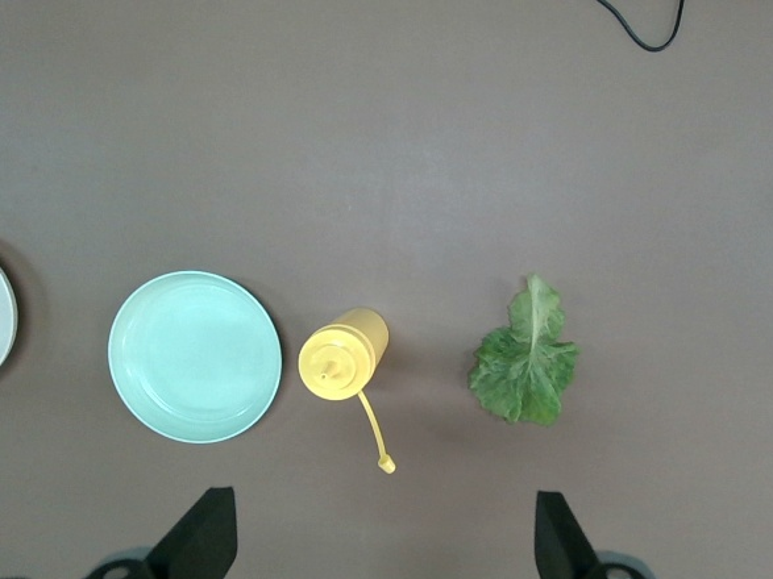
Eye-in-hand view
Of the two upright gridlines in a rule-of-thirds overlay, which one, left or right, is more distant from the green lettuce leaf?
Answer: Left
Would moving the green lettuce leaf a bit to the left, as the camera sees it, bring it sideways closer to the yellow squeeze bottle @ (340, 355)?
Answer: Yes
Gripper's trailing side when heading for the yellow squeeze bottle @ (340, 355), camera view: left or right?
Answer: Right
